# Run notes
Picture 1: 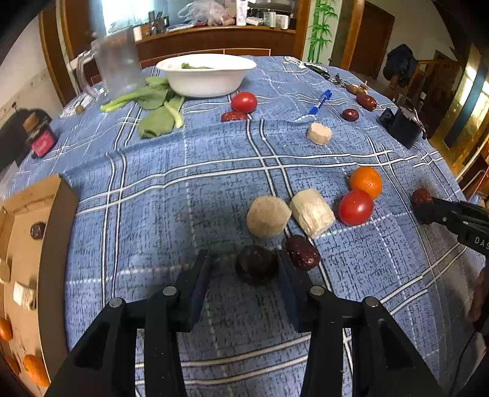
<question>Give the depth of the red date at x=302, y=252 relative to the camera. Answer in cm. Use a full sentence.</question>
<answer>From the lens, the red date at x=302, y=252 is about 11.4 centimetres away.</answer>
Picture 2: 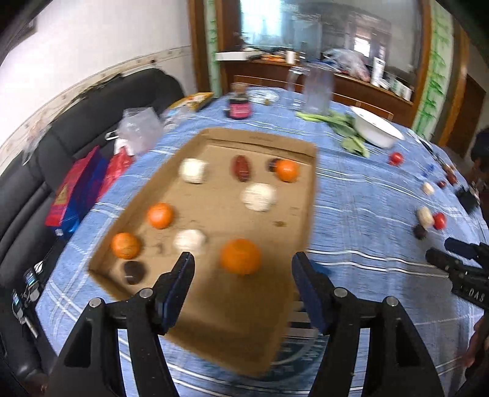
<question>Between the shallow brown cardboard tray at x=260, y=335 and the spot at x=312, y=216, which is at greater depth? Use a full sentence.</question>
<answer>Comparing how far the shallow brown cardboard tray at x=260, y=335 and the spot at x=312, y=216 are from the camera, the farther is the spot at x=312, y=216.</answer>
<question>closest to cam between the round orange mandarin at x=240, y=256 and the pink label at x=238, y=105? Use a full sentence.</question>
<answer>Of the round orange mandarin at x=240, y=256 and the pink label at x=238, y=105, the lower depth value goes to the round orange mandarin.</answer>
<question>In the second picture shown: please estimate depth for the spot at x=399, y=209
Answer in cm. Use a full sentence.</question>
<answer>The spot at x=399, y=209 is at a depth of 22.8 centimetres.</answer>
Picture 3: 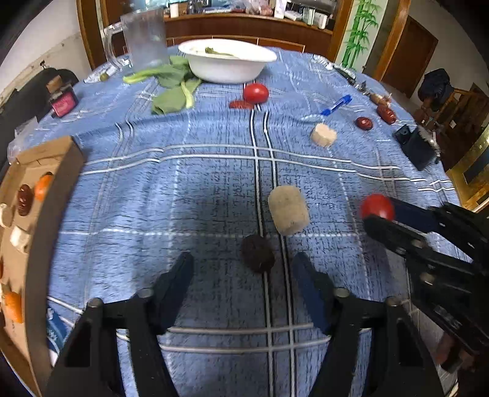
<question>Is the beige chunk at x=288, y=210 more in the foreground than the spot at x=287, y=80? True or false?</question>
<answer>true</answer>
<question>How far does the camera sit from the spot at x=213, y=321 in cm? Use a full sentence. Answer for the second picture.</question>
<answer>The depth of the spot at x=213, y=321 is 14.8 centimetres.</answer>
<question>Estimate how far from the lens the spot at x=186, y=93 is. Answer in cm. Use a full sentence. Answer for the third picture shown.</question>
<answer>By my estimate, the spot at x=186, y=93 is 21.0 centimetres from the camera.</answer>
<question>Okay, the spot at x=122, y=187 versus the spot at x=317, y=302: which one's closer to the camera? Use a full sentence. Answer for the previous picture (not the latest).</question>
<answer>Of the spot at x=122, y=187 and the spot at x=317, y=302, the lower depth value goes to the spot at x=317, y=302.</answer>
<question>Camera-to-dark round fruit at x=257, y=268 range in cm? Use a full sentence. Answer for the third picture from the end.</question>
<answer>The camera's distance to the dark round fruit at x=257, y=268 comes out to 10.3 centimetres.</answer>
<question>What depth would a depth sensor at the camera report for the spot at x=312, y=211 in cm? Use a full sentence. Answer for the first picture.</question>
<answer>The depth of the spot at x=312, y=211 is 12.3 centimetres.</answer>
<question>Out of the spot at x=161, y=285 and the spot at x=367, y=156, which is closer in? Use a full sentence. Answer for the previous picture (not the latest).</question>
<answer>Of the spot at x=367, y=156 and the spot at x=161, y=285, the one nearer the lens is the spot at x=161, y=285.</answer>
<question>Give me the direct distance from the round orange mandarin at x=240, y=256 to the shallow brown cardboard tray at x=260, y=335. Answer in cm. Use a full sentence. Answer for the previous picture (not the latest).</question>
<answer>The direct distance between the round orange mandarin at x=240, y=256 and the shallow brown cardboard tray at x=260, y=335 works out to 7.8 centimetres.</answer>
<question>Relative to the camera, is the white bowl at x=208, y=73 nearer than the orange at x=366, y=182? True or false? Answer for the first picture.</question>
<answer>false</answer>
